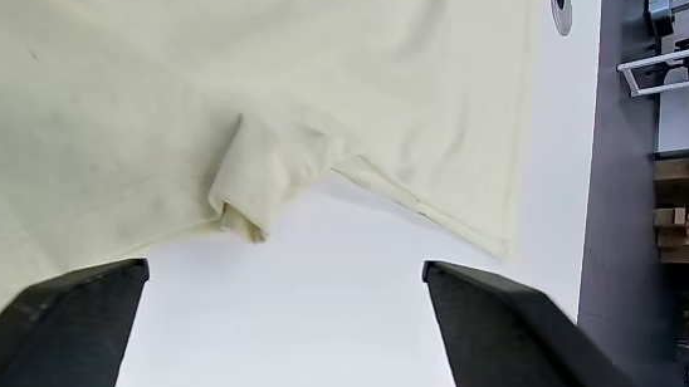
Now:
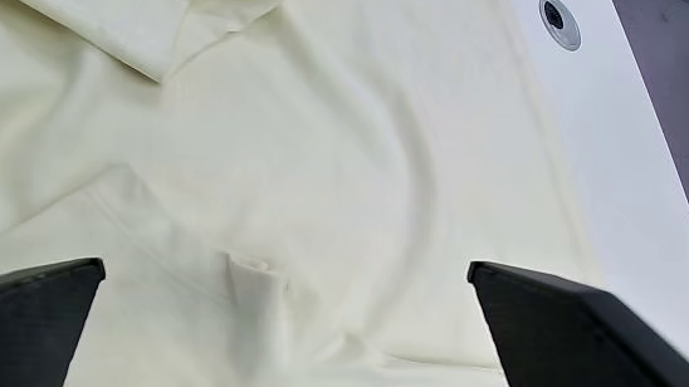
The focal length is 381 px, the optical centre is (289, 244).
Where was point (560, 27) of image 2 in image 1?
[560, 7]
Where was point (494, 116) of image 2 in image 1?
[491, 34]
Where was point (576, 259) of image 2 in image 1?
[501, 195]
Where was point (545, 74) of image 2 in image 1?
[536, 35]
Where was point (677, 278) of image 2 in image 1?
[559, 261]
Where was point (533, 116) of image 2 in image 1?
[516, 60]
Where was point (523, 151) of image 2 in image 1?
[499, 81]
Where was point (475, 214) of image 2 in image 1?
[447, 102]
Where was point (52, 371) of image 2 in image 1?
on the gripper
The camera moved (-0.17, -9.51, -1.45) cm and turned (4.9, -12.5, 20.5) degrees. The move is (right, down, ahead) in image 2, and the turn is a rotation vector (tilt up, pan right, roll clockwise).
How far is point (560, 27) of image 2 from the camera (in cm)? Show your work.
Same point in image 1: (560, 7)
Lens distortion: small
Corrected for the turn = (560, 7) rotated by (-4.9, 12.5, -20.5) degrees = (568, -87)
Parallax in y = -87 - 27 = -114 px
Pixels from centre = -87 - 244 = -331 px
Depth = (focal length × move down - pixels from centre × move ahead) / parallax = (381 × (-9.51) - (-331) × (-1.45)) / (-114) = (-3623.31 - 479.95) / (-114) = -4103.26 / (-114) = 36.0 cm
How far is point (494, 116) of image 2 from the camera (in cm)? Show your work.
Same point in image 1: (491, 34)
Lens distortion: small
Corrected for the turn = (491, 34) rotated by (-4.9, 12.5, -20.5) degrees = (503, -24)
Parallax in y = -24 - 116 = -140 px
Pixels from centre = -24 - 244 = -268 px
Depth = (focal length × move down - pixels from centre × move ahead) / parallax = (381 × (-9.51) - (-268) × (-1.45)) / (-140) = (-3623.31 - 388.6) / (-140) = -4011.91 / (-140) = 28.7 cm
